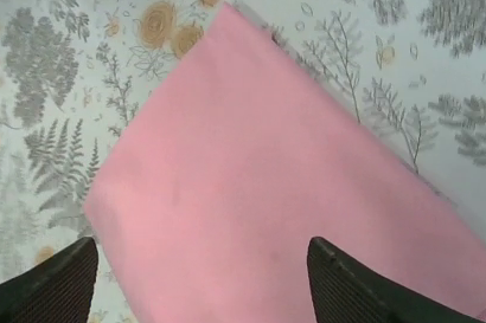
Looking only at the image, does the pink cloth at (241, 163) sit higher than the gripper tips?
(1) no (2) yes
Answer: 2
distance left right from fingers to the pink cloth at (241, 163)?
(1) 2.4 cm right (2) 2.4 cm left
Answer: 1
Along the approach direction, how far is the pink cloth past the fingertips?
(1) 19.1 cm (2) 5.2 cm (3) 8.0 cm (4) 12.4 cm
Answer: 4
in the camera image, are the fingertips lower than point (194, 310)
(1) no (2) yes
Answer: 1
